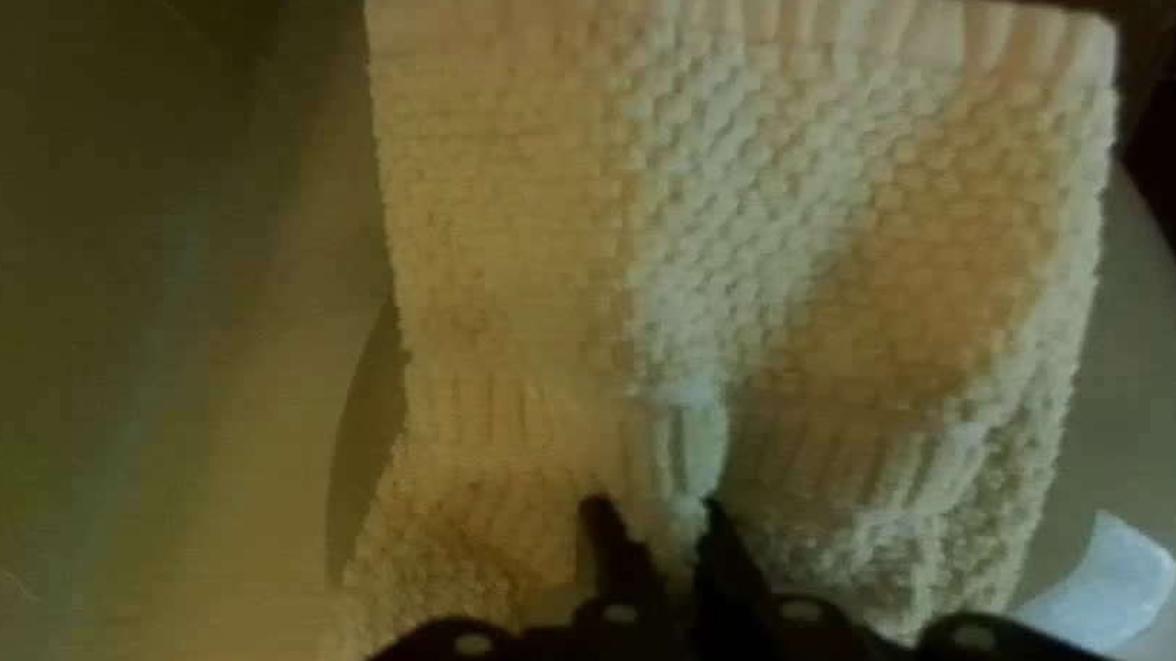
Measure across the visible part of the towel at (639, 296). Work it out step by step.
Real size ~ 10.3 cm
Edge pixels: (393, 285), (1089, 318)
Apparent size = sqrt((1089 - 393)**2 + (318 - 285)**2) = 697 px
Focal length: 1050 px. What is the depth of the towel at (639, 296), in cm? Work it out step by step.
Distance from the camera = focal length * real size / apparent size = 1050 * 10.3 / 697 = 15.5 cm
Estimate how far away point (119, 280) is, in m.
0.50
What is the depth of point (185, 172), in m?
0.54
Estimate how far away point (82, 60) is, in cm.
45.7
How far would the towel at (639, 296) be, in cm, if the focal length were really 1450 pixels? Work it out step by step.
Distance from the camera = focal length * real size / apparent size = 1450 * 10.3 / 697 = 21.4 cm
